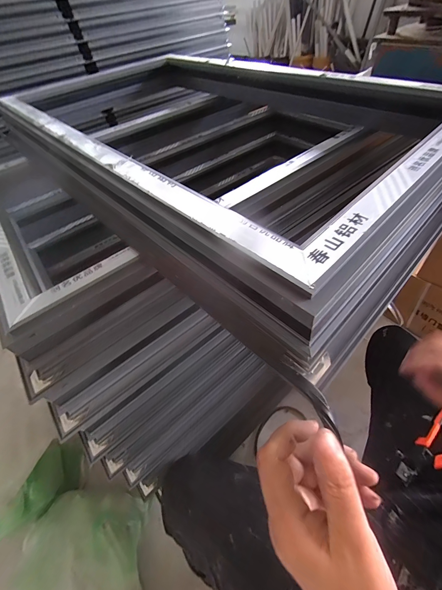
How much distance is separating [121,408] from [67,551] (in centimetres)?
52.6

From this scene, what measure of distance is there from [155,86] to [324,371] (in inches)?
46.47

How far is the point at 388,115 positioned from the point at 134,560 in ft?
3.60

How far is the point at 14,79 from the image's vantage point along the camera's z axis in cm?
140.8

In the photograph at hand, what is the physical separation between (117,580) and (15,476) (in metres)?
0.34

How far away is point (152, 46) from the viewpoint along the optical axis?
1488 millimetres

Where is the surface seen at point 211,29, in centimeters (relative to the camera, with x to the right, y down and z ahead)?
(-4.5, -164.5, 155.2)

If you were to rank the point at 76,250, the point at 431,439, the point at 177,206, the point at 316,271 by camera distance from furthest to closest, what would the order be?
1. the point at 76,250
2. the point at 431,439
3. the point at 177,206
4. the point at 316,271

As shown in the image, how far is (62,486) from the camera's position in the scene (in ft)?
2.84

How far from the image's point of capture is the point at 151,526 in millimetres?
810

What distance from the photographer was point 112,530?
28.67 inches

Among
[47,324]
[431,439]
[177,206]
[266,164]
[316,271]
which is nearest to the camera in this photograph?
[316,271]

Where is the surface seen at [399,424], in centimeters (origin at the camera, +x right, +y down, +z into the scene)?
(32.7, 22.7, 48.3)

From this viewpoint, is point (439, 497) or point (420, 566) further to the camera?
point (439, 497)

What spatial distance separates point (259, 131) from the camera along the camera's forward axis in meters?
0.84

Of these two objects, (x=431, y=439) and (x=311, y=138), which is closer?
(x=431, y=439)

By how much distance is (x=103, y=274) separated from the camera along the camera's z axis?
0.34m

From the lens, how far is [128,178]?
1.020 feet

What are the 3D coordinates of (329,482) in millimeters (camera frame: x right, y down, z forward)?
(70, 115, 177)

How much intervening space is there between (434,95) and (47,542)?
117.4cm

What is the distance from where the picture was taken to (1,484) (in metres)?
0.76

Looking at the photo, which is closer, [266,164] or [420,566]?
[420,566]
